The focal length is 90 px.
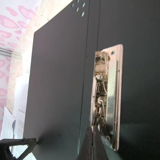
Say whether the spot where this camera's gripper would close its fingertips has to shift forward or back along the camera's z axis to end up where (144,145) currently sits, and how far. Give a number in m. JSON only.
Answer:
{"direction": "back", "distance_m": 0.025}

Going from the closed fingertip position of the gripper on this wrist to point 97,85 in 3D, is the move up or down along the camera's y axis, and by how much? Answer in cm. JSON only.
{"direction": "up", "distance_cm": 4.5}

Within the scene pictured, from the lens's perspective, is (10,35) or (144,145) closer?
(144,145)

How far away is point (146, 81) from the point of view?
0.07m

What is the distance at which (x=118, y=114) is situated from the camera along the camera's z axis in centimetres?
8.5

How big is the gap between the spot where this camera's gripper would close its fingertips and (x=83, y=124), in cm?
2.7

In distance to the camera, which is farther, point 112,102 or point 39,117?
point 39,117

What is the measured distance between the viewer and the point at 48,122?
18.9 centimetres

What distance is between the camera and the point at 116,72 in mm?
91

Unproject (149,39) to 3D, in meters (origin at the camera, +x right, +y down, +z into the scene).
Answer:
(0.062, -0.034, 0.072)

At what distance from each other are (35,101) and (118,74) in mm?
226

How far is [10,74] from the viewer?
0.59 metres

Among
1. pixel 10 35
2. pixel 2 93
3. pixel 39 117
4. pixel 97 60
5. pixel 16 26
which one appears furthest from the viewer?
pixel 2 93

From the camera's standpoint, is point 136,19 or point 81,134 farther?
point 81,134

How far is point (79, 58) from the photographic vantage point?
140 mm

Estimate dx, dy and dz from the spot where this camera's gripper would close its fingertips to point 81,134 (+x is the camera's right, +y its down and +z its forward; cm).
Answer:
(-0.9, 1.8, 2.8)

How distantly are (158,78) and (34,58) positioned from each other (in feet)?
0.99

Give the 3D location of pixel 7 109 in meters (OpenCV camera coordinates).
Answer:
(-0.388, 0.149, 0.542)

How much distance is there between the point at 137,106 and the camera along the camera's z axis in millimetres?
74

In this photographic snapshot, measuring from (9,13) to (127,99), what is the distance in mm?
540

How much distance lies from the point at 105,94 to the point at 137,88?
0.03 metres

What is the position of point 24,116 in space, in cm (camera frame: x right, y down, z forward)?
(-17.2, 10.8, 30.8)

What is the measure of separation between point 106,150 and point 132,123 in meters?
0.04

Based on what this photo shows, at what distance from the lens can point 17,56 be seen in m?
0.50

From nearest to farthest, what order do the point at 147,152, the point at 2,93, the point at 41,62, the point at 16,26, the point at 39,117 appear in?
the point at 147,152 → the point at 39,117 → the point at 41,62 → the point at 16,26 → the point at 2,93

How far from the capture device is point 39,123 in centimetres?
21.6

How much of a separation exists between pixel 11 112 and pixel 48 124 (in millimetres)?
363
